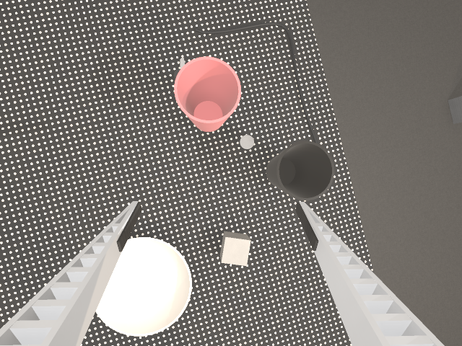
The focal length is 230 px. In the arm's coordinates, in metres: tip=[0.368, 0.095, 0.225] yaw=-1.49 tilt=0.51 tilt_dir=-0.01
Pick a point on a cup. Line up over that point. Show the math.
Cup: pixel (207, 91)
Where the gripper would land: (212, 186)
Gap right in the image ~ -0.009 m
Gap up in the image ~ 0.134 m
Image right, in the arm's axes = (cos(yaw), sin(yaw)) = (cos(-1.49), sin(-1.49)) = (0.081, -0.997)
Image up, in the arm's axes = (-sin(yaw), cos(yaw)) = (0.997, 0.081)
Move = gap right * image right + gap up * image up = -0.009 * (0.081, -0.997) + 0.134 * (0.997, 0.081) = (0.133, 0.020) m
Target = tip + move = (0.368, 0.095) + (0.133, 0.020) = (0.501, 0.115) m
Distance to move = sqrt(0.133**2 + 0.020**2) = 0.134 m
Lined up already (within 0.02 m)? 0.134 >= 0.02, so no
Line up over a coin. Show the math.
Coin: pixel (247, 142)
Where the gripper would land: (212, 186)
Gap right in the image ~ 0.053 m
Gap up in the image ~ 0.069 m
Image right, in the arm's axes = (cos(yaw), sin(yaw)) = (cos(-1.49), sin(-1.49)) = (0.081, -0.997)
Image up, in the arm's axes = (-sin(yaw), cos(yaw)) = (0.997, 0.081)
Move = gap right * image right + gap up * image up = 0.053 * (0.081, -0.997) + 0.069 * (0.997, 0.081) = (0.073, -0.047) m
Target = tip + move = (0.368, 0.095) + (0.073, -0.047) = (0.441, 0.048) m
Distance to move = sqrt(0.073**2 + (-0.047)**2) = 0.087 m
Lined up already (within 0.02 m)? 0.087 >= 0.02, so no
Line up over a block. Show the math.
Block: pixel (234, 249)
Where the gripper would land: (212, 186)
Gap right in the image ~ 0.031 m
Gap up in the image ~ -0.088 m
Image right, in the arm's axes = (cos(yaw), sin(yaw)) = (cos(-1.49), sin(-1.49)) = (0.081, -0.997)
Image up, in the arm's axes = (-sin(yaw), cos(yaw)) = (0.997, 0.081)
Move = gap right * image right + gap up * image up = 0.031 * (0.081, -0.997) + (-0.088) * (0.997, 0.081) = (-0.085, -0.038) m
Target = tip + move = (0.368, 0.095) + (-0.085, -0.038) = (0.283, 0.057) m
Distance to move = sqrt((-0.085)**2 + (-0.038)**2) = 0.093 m
Lined up already (within 0.02 m)? 0.093 >= 0.02, so no
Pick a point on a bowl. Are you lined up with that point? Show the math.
Bowl: pixel (146, 288)
Where the gripper would land: (212, 186)
Gap right in the image ~ -0.099 m
Gap up in the image ~ -0.154 m
Image right, in the arm's axes = (cos(yaw), sin(yaw)) = (cos(-1.49), sin(-1.49)) = (0.081, -0.997)
Image up, in the arm's axes = (-sin(yaw), cos(yaw)) = (0.997, 0.081)
Move = gap right * image right + gap up * image up = -0.099 * (0.081, -0.997) + (-0.154) * (0.997, 0.081) = (-0.162, 0.086) m
Target = tip + move = (0.368, 0.095) + (-0.162, 0.086) = (0.206, 0.181) m
Distance to move = sqrt((-0.162)**2 + 0.086**2) = 0.183 m
Lined up (within 0.02 m)? 0.183 >= 0.02, so no
